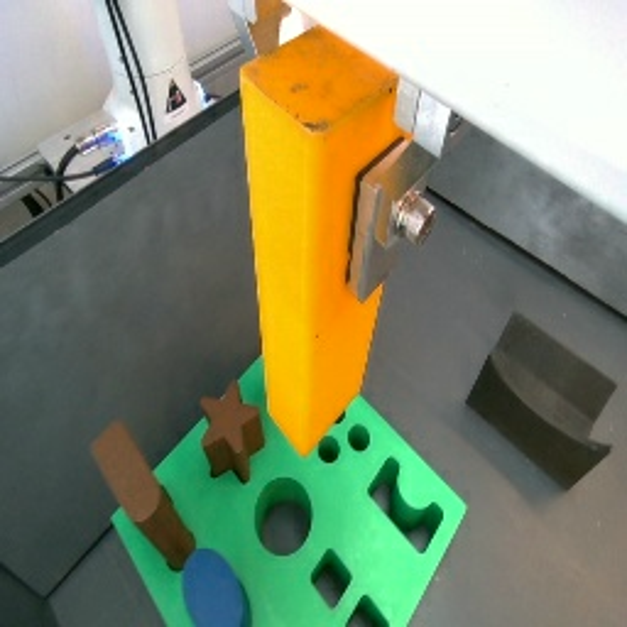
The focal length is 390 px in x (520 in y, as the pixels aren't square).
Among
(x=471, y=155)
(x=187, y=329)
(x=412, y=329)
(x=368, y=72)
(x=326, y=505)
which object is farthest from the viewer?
(x=471, y=155)

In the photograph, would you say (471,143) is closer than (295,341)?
No

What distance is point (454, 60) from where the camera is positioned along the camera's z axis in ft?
0.230

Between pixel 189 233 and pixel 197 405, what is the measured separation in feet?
0.476

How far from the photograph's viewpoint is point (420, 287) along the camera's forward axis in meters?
0.538

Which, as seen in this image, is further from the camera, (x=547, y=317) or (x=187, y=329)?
(x=547, y=317)

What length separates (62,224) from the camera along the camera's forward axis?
1.286 feet

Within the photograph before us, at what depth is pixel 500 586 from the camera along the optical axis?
36.0cm

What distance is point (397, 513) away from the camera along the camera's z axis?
36.9cm

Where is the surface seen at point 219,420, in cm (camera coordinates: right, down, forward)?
(-7.6, 6.8, 33.4)

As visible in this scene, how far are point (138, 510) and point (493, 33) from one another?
10.46 inches

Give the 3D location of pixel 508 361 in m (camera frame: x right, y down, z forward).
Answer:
(0.250, 0.042, 0.472)

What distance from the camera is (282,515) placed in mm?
390

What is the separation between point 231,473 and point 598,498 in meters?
0.380

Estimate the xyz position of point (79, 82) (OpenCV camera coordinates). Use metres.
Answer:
(-0.478, -0.371, 0.801)

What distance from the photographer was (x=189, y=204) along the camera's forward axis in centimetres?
42.8

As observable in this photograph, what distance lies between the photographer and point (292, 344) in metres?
0.166

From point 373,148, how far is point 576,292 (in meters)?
0.543

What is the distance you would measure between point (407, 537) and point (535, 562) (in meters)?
0.124

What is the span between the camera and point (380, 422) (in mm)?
387

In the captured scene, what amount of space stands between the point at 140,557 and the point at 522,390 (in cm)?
42.8

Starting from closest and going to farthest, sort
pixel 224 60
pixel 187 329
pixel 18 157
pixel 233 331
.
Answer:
pixel 187 329 < pixel 233 331 < pixel 18 157 < pixel 224 60

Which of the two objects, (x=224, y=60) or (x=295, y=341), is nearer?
(x=295, y=341)
